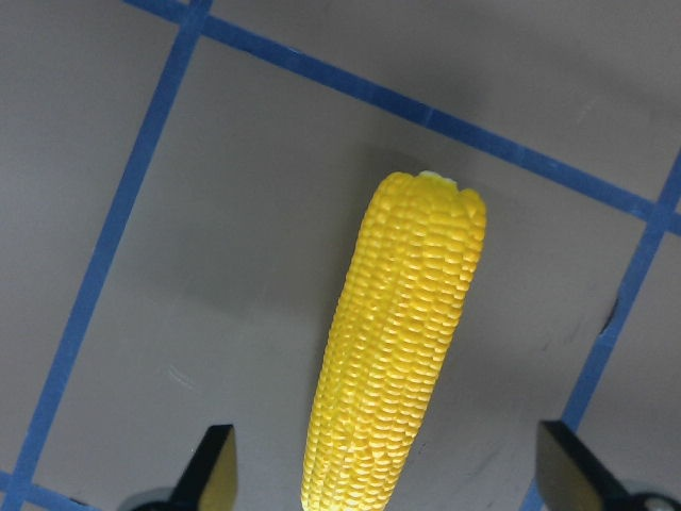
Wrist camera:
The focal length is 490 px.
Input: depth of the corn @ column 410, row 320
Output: 19.3 cm.
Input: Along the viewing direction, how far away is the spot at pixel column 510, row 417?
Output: 24.0 cm.
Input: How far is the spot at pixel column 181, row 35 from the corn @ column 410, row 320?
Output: 16.5 cm.
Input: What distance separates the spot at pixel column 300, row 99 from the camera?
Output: 22.8 cm.
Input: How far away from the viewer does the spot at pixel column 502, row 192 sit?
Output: 23.2 cm.
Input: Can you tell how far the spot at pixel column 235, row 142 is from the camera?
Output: 22.9 cm.
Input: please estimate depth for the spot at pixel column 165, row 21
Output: 22.5 cm.
